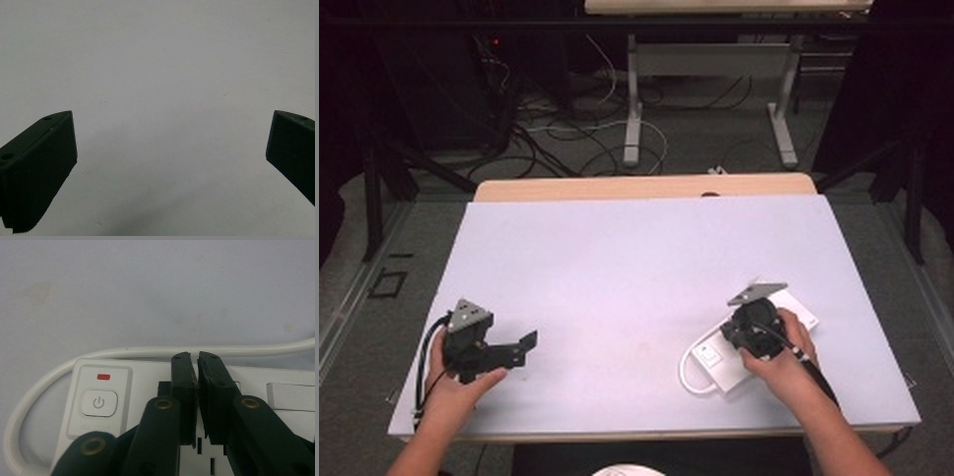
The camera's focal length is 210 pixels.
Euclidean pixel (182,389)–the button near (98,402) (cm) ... 5.5
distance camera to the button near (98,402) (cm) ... 11.3
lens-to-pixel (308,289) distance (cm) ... 16.0
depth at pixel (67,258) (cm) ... 18.4
